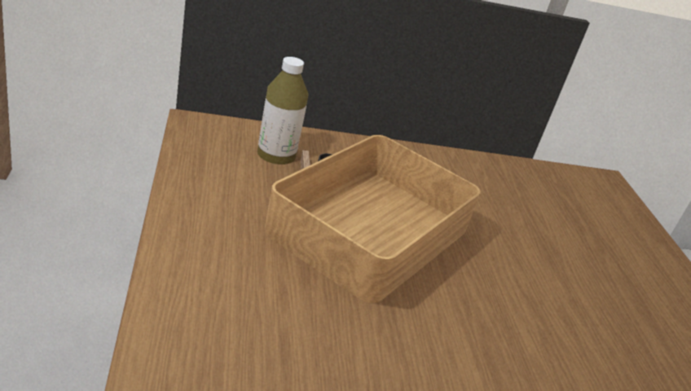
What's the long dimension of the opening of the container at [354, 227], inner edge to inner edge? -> ~0.254 meters
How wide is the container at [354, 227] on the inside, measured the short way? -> ~0.186 meters
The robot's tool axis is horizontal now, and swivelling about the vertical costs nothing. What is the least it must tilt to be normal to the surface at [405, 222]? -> ~90 deg
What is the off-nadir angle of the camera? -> ~57 deg
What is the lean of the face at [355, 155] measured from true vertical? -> ~0 deg
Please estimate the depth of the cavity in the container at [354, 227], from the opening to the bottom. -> ~0.068 meters
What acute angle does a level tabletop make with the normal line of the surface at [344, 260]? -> ~0 deg
